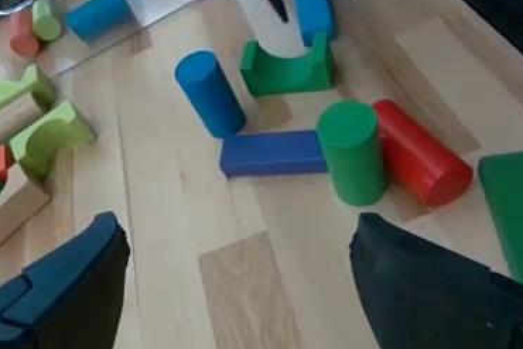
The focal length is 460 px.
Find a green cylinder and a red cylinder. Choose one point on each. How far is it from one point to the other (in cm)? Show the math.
Green cylinder: pixel (352, 153), depth ≈ 22.3 cm
Red cylinder: pixel (421, 154), depth ≈ 23.7 cm
Difference in the image plane ≈ 4.1 cm
Depth difference = 23.7 − 22.3 = 1.4 cm
Total distance = √(difference in the image plane² + depth difference²) = √(4.1² + 1.4²) = 4.3 cm
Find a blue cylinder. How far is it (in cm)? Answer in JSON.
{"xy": [209, 93], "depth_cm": 29.5}
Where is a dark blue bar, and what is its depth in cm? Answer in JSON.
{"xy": [273, 153], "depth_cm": 29.0}
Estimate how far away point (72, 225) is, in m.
0.340
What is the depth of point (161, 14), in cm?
45.5
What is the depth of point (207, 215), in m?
0.299
